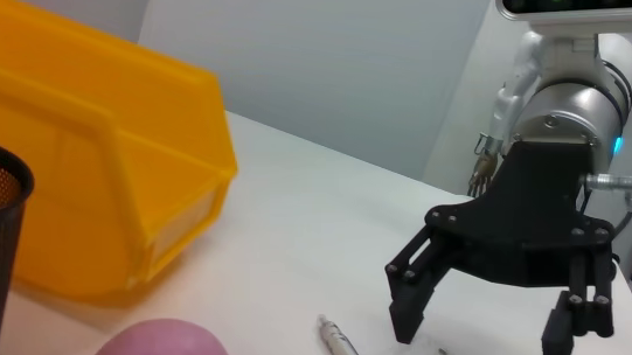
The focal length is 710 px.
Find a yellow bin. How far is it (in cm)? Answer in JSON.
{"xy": [89, 169], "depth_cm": 37.0}
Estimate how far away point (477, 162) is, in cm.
246.9
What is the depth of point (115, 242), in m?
0.38
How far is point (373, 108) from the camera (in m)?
0.90
